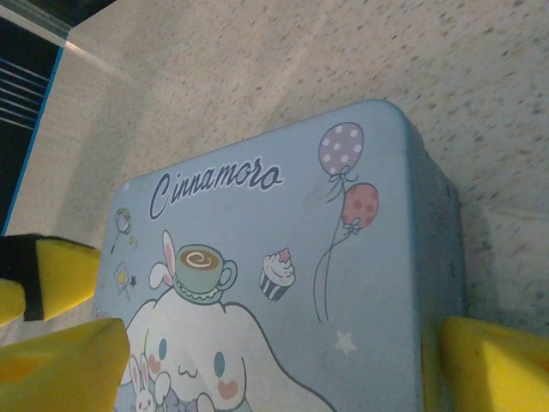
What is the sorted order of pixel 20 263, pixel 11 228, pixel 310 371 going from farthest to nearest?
pixel 11 228
pixel 20 263
pixel 310 371

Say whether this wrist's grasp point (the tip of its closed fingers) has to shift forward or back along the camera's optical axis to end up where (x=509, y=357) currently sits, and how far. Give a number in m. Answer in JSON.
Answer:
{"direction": "back", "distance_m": 0.027}

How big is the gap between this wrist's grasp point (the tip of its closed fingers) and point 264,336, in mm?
10

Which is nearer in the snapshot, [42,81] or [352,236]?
[352,236]

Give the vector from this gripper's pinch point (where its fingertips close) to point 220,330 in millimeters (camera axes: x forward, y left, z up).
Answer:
(20, 20, -6)

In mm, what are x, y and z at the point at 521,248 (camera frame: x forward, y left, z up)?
(130, -96, -15)

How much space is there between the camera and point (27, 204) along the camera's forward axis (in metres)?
0.589

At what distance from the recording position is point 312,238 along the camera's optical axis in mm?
99

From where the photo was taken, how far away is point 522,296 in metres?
0.126

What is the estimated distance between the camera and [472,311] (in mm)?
135

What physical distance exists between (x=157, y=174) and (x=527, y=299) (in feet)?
0.534

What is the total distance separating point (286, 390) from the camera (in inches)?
3.66

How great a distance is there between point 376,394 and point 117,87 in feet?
1.547

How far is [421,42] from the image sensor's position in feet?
0.576

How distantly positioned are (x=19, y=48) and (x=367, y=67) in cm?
78.4

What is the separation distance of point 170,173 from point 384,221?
0.336 feet

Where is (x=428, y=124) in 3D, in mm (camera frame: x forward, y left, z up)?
(164, -75, 42)

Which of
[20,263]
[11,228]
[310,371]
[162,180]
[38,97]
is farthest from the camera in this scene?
[38,97]

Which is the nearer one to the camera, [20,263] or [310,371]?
[310,371]

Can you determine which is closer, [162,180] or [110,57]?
[162,180]

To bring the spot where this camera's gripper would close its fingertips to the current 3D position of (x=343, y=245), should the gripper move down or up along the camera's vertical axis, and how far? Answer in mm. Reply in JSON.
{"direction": "up", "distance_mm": 25}

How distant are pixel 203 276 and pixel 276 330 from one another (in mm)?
38

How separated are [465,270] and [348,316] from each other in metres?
0.081

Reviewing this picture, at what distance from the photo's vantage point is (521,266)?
0.422 feet

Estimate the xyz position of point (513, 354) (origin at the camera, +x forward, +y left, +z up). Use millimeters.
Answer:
(68, -48, -29)

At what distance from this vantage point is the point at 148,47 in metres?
0.400

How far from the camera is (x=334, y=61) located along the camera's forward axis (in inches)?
8.30
